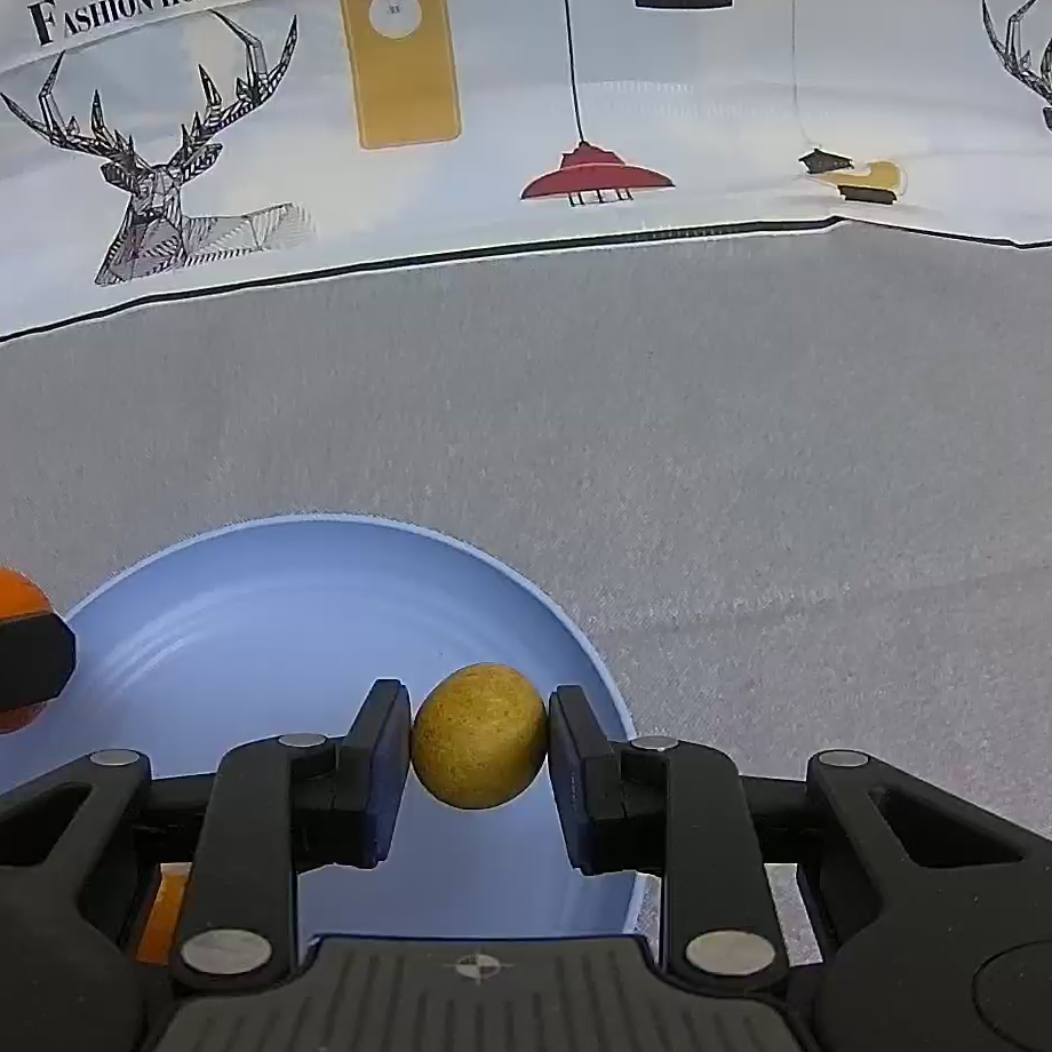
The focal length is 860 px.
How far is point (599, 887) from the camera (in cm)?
20.2
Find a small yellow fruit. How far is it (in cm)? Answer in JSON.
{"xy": [480, 735], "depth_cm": 13.1}
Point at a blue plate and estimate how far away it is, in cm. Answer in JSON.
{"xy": [215, 607], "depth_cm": 27.6}
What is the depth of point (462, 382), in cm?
34.6
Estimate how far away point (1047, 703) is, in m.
0.23
